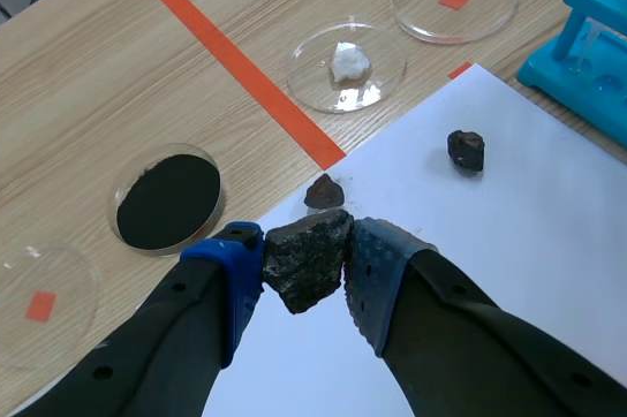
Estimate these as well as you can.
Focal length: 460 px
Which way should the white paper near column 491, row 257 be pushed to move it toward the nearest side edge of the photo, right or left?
Right.
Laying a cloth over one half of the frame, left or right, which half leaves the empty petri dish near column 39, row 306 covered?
Left.
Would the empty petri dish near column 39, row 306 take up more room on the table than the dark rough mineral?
Yes.
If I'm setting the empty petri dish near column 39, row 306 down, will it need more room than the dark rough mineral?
Yes.
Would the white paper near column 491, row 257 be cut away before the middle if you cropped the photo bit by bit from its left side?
No.
